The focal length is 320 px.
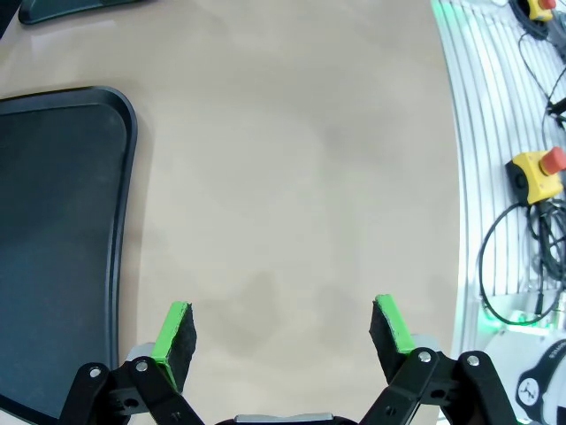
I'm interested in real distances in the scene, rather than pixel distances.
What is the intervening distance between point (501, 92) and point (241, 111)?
0.511m

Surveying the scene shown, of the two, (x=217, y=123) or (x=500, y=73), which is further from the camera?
(x=500, y=73)

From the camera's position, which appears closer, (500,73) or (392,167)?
(392,167)

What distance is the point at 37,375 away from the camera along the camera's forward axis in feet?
0.735

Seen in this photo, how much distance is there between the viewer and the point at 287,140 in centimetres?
27.7

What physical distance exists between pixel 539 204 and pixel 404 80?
13.73 inches

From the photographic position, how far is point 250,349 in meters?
0.250

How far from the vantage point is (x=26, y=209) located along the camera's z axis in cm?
24.7

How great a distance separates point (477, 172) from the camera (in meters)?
0.442

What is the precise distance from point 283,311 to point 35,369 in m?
0.260

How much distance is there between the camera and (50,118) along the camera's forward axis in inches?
10.29

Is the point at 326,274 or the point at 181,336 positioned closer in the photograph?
the point at 181,336

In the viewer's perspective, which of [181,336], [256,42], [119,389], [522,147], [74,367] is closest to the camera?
[119,389]

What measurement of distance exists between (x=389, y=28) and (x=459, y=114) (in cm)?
22.9

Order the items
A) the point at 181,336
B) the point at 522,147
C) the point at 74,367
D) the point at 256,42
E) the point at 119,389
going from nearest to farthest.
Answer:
1. the point at 119,389
2. the point at 181,336
3. the point at 74,367
4. the point at 256,42
5. the point at 522,147

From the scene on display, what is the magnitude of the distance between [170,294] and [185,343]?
0.142m

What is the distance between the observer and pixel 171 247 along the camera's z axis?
0.843 feet

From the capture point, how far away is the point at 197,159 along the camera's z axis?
0.269 metres

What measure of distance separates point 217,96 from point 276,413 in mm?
289

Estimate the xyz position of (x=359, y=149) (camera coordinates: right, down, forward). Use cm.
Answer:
(7.0, -6.3, 28.1)

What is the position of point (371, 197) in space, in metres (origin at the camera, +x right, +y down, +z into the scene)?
(0.079, -0.019, 0.276)

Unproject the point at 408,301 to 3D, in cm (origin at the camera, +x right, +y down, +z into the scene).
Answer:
(11.3, 7.4, 26.5)

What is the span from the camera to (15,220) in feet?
0.801
